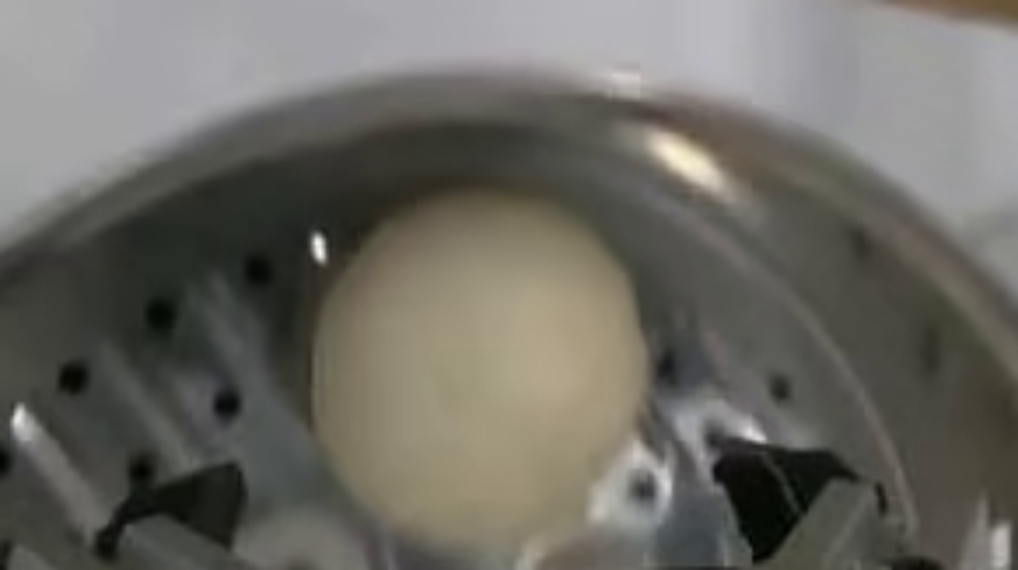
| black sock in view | no |
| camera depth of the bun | 0.225 metres |
